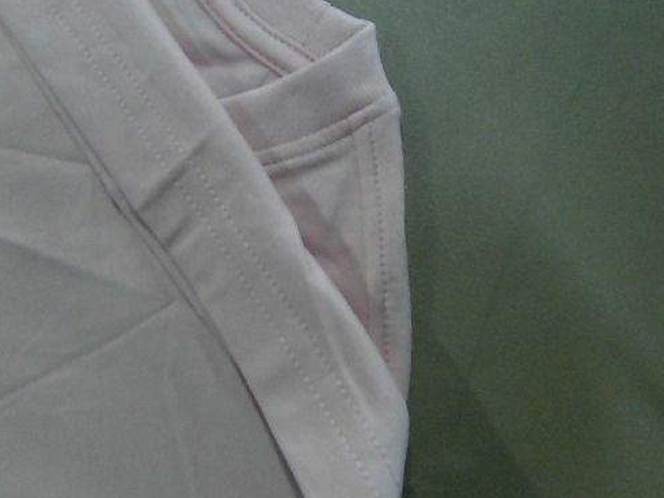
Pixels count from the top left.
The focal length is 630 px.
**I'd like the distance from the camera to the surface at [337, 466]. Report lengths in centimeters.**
15.5

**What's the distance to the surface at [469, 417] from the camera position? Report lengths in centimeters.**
15.8

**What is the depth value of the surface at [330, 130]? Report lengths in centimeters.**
16.1

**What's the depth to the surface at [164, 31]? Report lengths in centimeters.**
15.9

